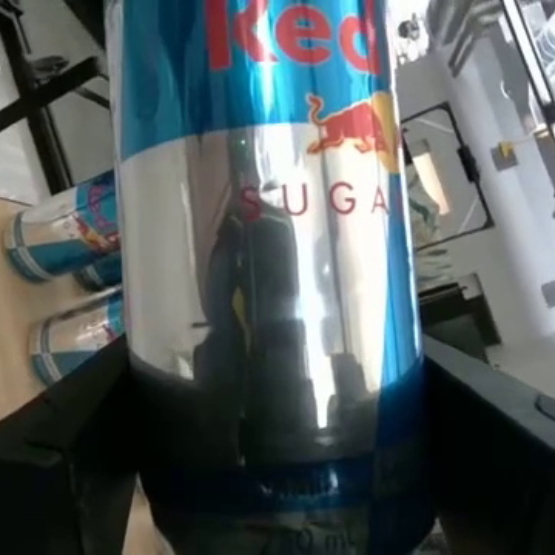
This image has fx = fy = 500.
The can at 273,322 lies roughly 3.6 centimetres from the fingertips.
